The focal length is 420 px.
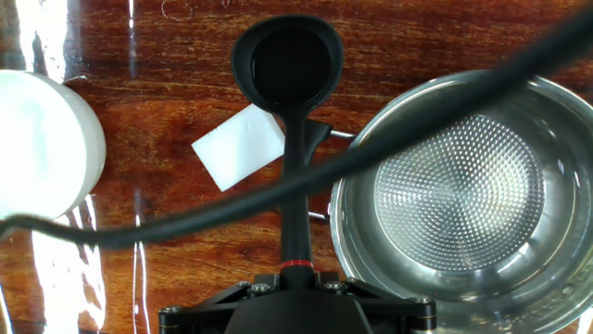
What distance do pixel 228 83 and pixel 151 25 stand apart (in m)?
0.118

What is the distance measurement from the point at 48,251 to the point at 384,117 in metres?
0.515

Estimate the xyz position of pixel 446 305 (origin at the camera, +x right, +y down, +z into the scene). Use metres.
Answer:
(0.170, 0.154, 0.489)

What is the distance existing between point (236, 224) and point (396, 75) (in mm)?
275

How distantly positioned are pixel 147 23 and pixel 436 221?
1.400 ft

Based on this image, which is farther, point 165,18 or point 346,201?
point 165,18

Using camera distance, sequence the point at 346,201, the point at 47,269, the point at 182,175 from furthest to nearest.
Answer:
the point at 47,269 → the point at 182,175 → the point at 346,201

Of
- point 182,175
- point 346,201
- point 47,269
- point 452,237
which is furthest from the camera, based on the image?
point 47,269

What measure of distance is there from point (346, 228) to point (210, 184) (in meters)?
0.196

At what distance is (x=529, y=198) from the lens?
48.1 cm

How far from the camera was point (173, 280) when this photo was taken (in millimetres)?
584

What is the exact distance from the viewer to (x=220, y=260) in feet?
1.865

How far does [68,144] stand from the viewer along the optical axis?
0.558 meters

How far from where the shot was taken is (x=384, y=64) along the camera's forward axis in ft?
1.595

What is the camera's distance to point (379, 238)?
0.508 meters

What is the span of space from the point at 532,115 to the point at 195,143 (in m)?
0.380

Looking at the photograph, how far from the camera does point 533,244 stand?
484mm

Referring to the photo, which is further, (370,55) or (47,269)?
(47,269)

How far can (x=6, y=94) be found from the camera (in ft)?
1.685

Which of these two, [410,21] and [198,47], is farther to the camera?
[198,47]

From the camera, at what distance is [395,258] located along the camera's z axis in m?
0.512

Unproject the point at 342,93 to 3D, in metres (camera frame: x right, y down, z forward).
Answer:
(0.050, -0.095, 0.500)

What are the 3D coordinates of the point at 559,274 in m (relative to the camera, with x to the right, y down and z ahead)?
(0.278, 0.108, 0.450)
